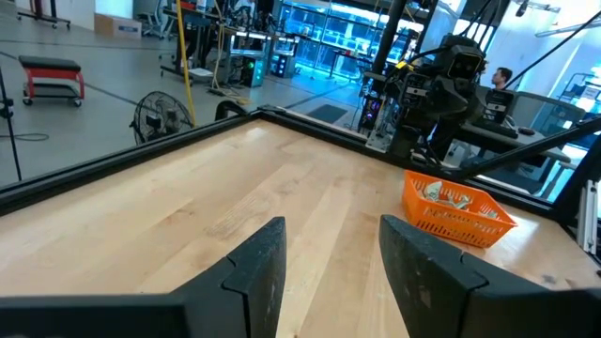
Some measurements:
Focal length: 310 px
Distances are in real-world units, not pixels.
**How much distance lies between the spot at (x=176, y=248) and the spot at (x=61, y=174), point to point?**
about 16.9 cm

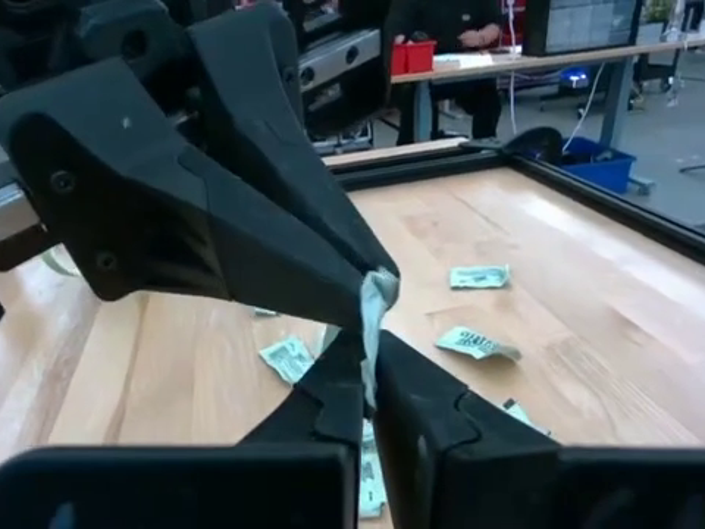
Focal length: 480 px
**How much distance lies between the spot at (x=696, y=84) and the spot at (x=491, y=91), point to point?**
about 350.1 cm

